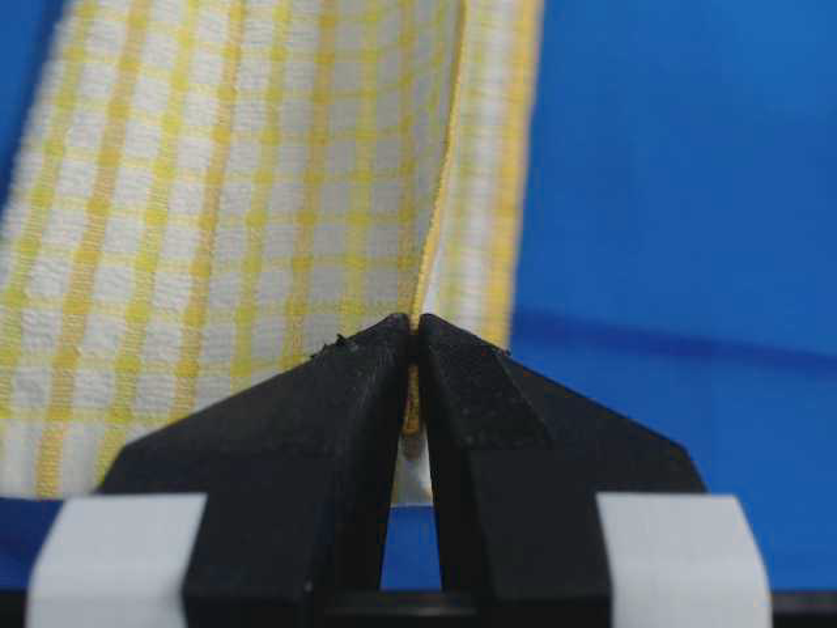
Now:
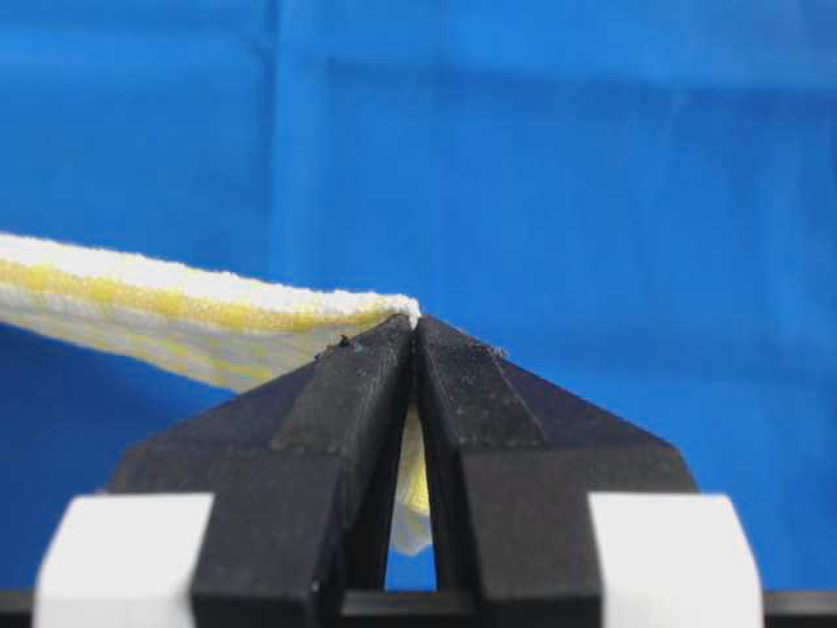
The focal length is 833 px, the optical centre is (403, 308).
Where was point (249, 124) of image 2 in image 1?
out of view
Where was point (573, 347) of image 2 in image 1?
out of view
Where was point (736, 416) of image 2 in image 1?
out of view
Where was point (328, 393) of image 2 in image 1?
on the gripper
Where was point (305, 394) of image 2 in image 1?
on the gripper
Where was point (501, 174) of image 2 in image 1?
out of view
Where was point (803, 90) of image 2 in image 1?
out of view
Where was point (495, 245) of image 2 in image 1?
out of view
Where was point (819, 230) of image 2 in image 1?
out of view
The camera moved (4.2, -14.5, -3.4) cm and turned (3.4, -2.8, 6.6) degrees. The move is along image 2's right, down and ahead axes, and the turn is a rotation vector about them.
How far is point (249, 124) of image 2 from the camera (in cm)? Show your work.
Match in image 1: out of view, so can't triangulate
Estimated depth ≈ 35.0 cm
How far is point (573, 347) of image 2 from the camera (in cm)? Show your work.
Match in image 1: out of view, so can't triangulate
Estimated depth ≈ 34.5 cm
